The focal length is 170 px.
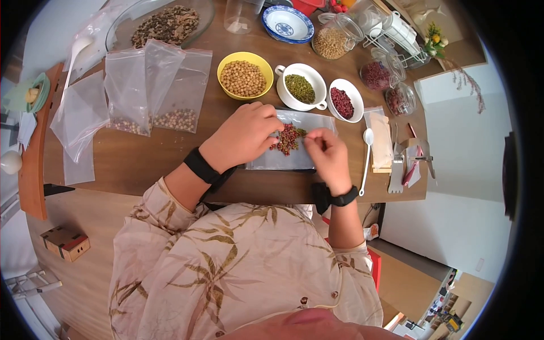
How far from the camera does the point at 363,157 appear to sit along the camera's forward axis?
444mm

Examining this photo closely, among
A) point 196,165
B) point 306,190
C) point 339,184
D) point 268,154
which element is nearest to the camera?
point 196,165

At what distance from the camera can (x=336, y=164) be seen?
1.021 feet

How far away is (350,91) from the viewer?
1.241ft

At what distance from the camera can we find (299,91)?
14.74 inches

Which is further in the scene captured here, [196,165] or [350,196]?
[350,196]

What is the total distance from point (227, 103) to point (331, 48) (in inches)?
12.87

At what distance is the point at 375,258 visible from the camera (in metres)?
0.67

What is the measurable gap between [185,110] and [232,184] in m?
0.19

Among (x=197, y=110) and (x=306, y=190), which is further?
(x=306, y=190)

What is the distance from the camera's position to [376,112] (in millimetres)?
415

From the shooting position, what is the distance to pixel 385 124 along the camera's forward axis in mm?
433

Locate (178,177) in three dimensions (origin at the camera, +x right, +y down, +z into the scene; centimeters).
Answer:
(-12.5, 0.1, 28.1)

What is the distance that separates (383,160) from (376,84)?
25.2 cm

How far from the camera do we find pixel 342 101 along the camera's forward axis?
15.16 inches

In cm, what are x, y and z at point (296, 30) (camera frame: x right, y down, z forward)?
(12.7, -41.7, 35.6)

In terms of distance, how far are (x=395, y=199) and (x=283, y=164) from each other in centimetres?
51.4

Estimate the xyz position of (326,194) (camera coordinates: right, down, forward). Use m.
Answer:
(0.160, 0.038, 0.345)

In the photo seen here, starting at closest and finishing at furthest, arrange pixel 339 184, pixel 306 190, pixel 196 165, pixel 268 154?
pixel 196 165 < pixel 339 184 < pixel 268 154 < pixel 306 190

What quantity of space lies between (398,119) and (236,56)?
645 millimetres

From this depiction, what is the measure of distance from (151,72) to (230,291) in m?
0.37

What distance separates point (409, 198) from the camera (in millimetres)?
510

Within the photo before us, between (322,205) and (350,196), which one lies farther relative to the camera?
(322,205)
